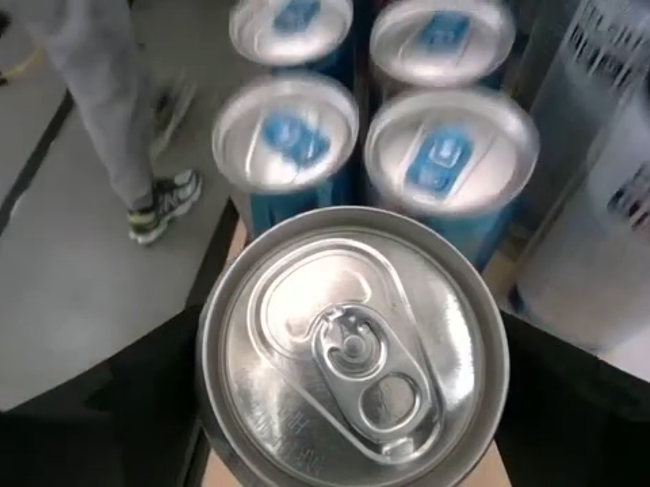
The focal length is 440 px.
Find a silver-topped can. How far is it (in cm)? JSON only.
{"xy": [452, 137], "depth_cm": 13.8}
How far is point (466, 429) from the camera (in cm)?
7.8
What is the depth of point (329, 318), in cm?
8.7
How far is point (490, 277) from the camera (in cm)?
24.5
